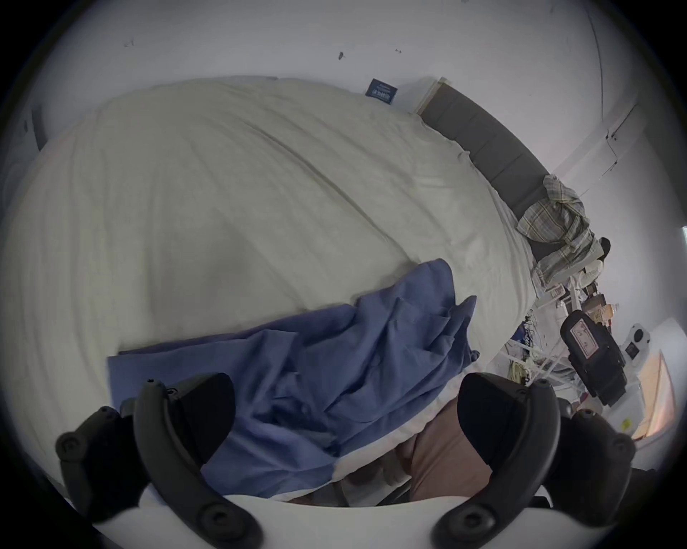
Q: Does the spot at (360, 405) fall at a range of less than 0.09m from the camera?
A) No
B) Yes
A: A)
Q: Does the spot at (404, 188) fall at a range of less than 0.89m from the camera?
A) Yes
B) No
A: A)
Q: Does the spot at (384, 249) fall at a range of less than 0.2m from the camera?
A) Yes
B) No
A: B)
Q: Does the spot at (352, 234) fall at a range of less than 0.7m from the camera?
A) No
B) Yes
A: B)
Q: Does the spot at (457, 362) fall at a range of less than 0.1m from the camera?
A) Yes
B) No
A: B)
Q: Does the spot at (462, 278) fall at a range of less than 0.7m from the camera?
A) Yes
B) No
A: A)
